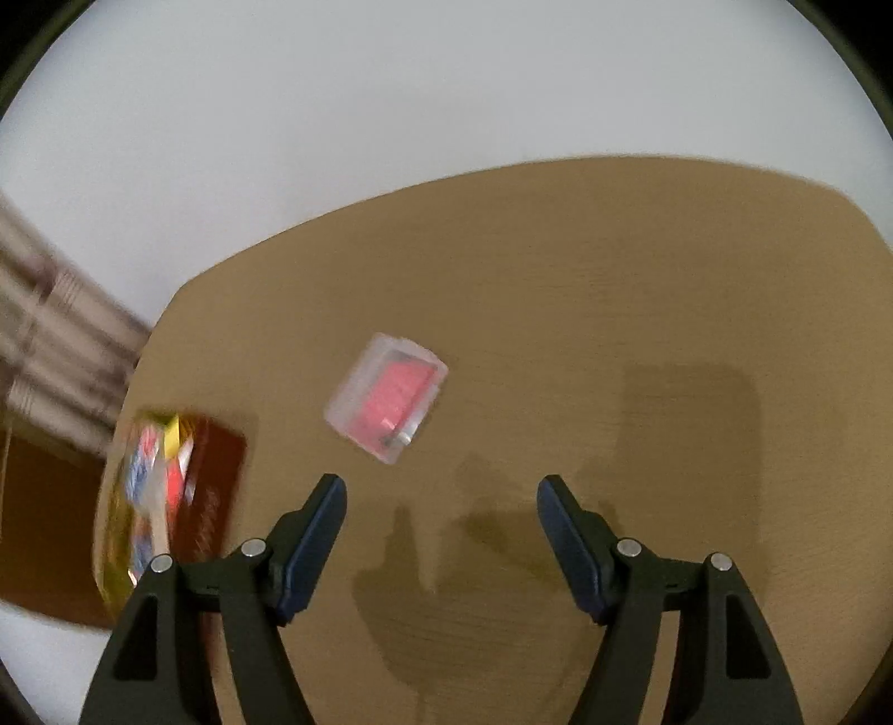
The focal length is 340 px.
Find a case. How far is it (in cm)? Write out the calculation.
Pixel: (387, 397)
Endpoints: (355, 444), (419, 345)
Span in the image = sqrt((419 - 355)^2 + (444 - 345)^2) = 118 px
Real span ≈ 8.0 cm
Depth = focal length * real span / span in the image = 340 * 8.0 / 118 = 23.1 cm
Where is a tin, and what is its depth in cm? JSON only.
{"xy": [212, 497], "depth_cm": 22.3}
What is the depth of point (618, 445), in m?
0.169
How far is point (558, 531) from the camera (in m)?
0.090
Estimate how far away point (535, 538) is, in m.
0.160
